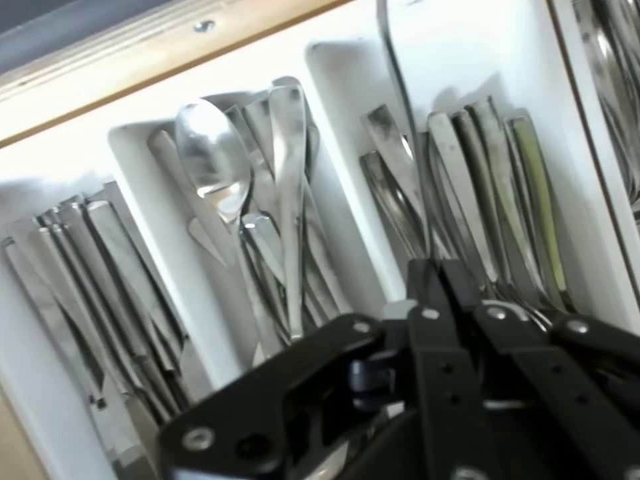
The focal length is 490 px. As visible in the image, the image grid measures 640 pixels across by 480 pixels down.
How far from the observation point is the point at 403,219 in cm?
29.6

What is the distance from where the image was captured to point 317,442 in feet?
0.35

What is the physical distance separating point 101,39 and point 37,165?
122 millimetres

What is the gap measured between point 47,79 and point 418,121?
0.20 metres

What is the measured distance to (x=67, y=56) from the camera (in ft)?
0.76

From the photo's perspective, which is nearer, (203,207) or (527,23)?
(527,23)

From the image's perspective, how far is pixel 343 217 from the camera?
303 mm

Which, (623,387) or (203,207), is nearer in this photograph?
(623,387)

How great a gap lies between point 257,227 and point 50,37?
0.456 feet

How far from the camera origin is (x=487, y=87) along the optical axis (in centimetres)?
28.5

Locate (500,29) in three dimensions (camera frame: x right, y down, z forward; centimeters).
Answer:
(10.1, -11.8, 26.9)

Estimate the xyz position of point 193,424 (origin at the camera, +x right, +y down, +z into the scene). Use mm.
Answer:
(-23, 33, 89)

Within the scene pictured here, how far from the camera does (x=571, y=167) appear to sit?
256 millimetres

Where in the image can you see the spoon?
(407, 96)

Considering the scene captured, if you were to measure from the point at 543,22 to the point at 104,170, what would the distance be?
0.27m

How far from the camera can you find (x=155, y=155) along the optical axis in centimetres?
31.0

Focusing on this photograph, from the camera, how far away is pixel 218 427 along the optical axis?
8.8 cm

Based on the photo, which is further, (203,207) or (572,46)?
(203,207)
